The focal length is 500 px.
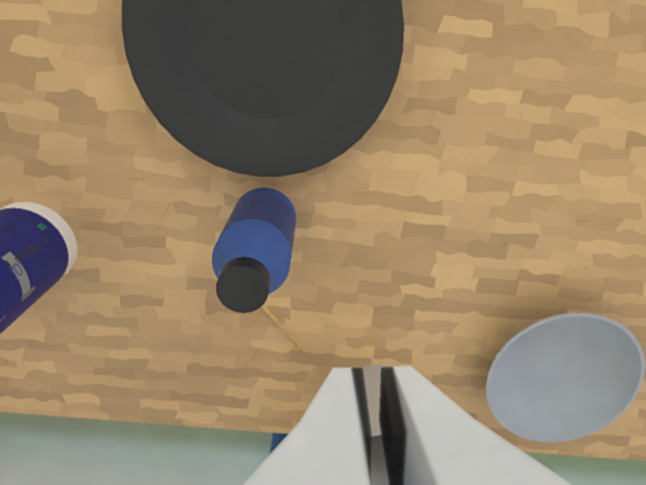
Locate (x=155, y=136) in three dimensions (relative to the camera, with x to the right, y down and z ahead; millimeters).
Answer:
(-125, -79, 374)

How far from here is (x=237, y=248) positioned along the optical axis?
0.977ft

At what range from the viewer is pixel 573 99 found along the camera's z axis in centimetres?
36.4

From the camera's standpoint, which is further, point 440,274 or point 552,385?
point 552,385

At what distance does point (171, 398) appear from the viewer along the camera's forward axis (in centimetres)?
46.5

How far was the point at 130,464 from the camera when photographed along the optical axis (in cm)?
49.0

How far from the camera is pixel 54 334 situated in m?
0.439

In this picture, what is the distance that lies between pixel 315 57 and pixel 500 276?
0.231 meters

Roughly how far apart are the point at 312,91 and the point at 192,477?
0.377 metres

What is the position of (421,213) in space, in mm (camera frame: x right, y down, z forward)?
(78, -23, 397)

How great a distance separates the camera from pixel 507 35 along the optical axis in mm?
348

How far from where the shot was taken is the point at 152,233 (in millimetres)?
403

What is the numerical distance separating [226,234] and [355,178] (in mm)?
123

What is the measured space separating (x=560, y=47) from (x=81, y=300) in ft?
1.394

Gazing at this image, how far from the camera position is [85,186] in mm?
388

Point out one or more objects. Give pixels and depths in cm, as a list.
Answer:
- bottle (254, 250): 29.7 cm
- bowl (564, 377): 45.2 cm
- plate (264, 76): 35.4 cm
- hex key (282, 327): 43.4 cm

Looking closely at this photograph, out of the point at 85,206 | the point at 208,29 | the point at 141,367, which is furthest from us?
the point at 141,367

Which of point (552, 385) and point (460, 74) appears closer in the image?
point (460, 74)
